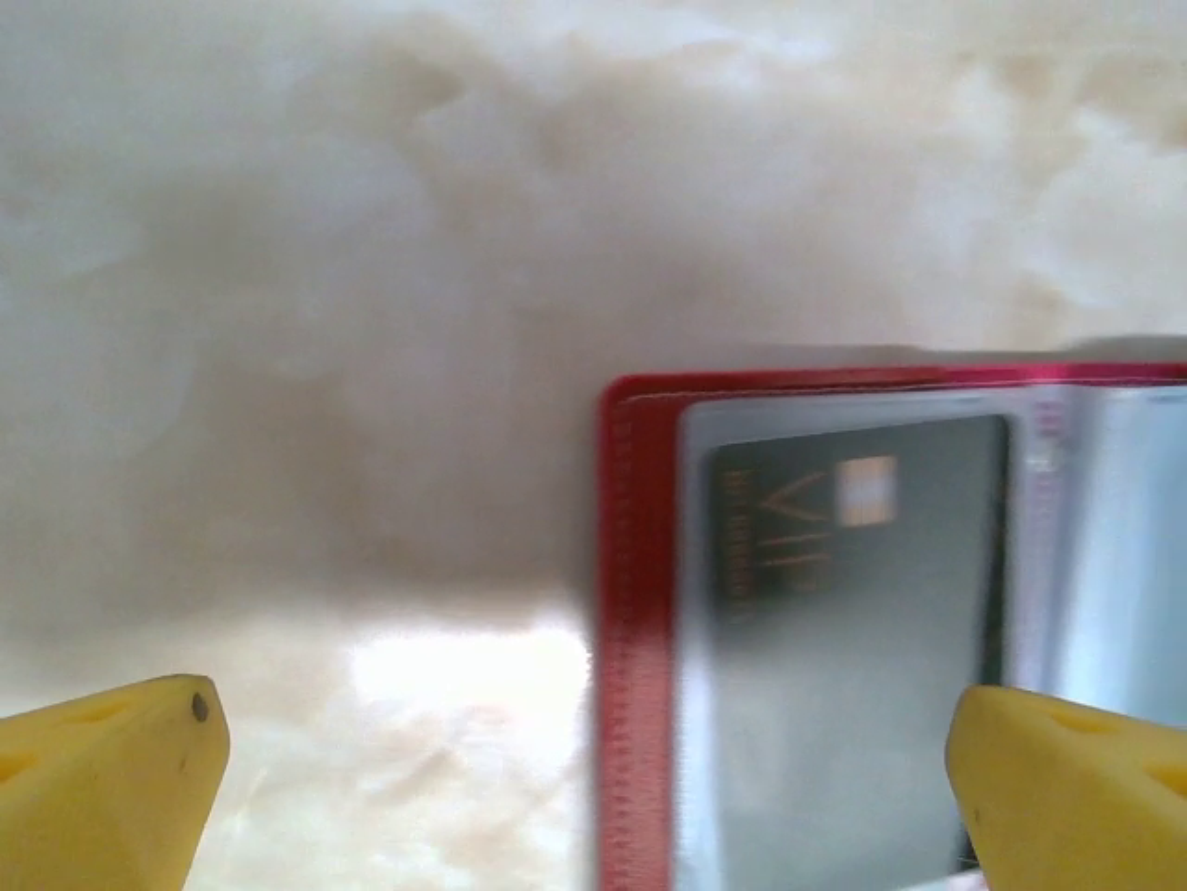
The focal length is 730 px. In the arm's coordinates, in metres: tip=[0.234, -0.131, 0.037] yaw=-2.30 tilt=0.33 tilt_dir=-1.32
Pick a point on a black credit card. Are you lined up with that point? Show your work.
Black credit card: pixel (855, 539)
Spot straight below the gripper: (553, 625)
Error right in the image ~ 0.049 m
Error up in the image ~ 0.014 m
Image right, in the arm's axes = (cos(yaw), sin(yaw)) = (cos(-2.30), sin(-2.30)) = (-0.666, -0.746)
Image up, in the arm's axes = (-sin(yaw), cos(yaw)) = (0.746, -0.666)
Move = error right * image right + error up * image up = 0.049 * (-0.666, -0.746) + 0.014 * (0.746, -0.666) = (-0.022, -0.046) m
Target = tip + move = (0.234, -0.131) + (-0.022, -0.046) = (0.212, -0.177) m
Distance to move = sqrt((-0.022)**2 + (-0.046)**2) = 0.051 m
Lined up (within 0.02 m)? 0.051 >= 0.02, so no
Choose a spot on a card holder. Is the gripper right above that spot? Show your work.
Card holder: pixel (1069, 416)
Spot straight below the gripper: (553, 625)
Error right in the image ~ 0.092 m
Error up in the image ~ 0.034 m
Image right, in the arm's axes = (cos(yaw), sin(yaw)) = (cos(-2.30), sin(-2.30)) = (-0.666, -0.746)
Image up, in the arm's axes = (-sin(yaw), cos(yaw)) = (0.746, -0.666)
Move = error right * image right + error up * image up = 0.092 * (-0.666, -0.746) + 0.034 * (0.746, -0.666) = (-0.036, -0.091) m
Target = tip + move = (0.234, -0.131) + (-0.036, -0.091) = (0.198, -0.222) m
Distance to move = sqrt((-0.036)**2 + (-0.091)**2) = 0.098 m
Lined up (within 0.02 m)? 0.098 >= 0.02, so no
